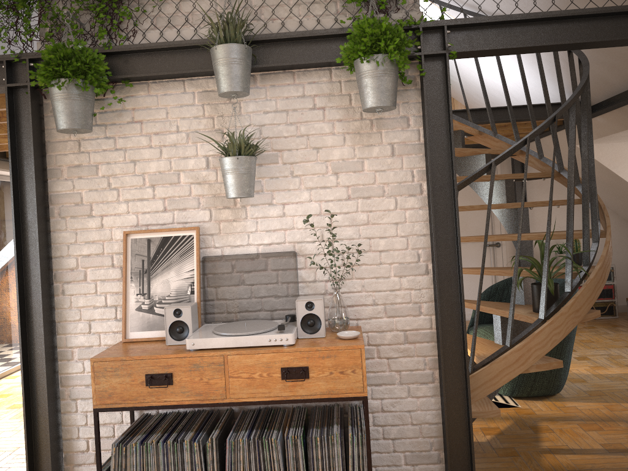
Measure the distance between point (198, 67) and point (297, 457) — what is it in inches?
79.4

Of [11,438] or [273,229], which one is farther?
[11,438]

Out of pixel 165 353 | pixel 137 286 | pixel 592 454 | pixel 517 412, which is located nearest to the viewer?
pixel 165 353

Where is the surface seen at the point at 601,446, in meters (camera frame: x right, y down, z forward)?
(1.81, 1.47, 3.42)

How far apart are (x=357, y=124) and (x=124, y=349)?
5.40 feet

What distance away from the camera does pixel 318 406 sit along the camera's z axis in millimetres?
2906

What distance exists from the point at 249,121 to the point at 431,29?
107 cm

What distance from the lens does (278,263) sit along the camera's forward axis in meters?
2.91

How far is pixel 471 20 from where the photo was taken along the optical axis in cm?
284

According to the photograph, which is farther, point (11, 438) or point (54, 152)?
point (11, 438)

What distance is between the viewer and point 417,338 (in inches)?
113

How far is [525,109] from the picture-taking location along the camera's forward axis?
5.24 metres

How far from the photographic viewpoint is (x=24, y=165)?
2957mm

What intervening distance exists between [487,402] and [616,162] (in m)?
4.29

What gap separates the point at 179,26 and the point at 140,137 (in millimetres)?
641

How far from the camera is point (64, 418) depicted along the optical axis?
9.77 ft

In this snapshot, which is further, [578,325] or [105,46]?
[578,325]

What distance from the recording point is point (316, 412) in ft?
9.10

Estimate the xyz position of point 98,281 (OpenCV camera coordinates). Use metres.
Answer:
(-1.18, 0.38, 2.98)

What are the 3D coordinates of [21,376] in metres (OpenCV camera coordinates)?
(-1.56, 0.87, 2.89)

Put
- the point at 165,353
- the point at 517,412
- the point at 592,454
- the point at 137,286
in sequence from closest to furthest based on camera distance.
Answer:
1. the point at 165,353
2. the point at 137,286
3. the point at 592,454
4. the point at 517,412

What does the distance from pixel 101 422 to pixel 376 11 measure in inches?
105

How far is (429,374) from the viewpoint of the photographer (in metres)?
2.88
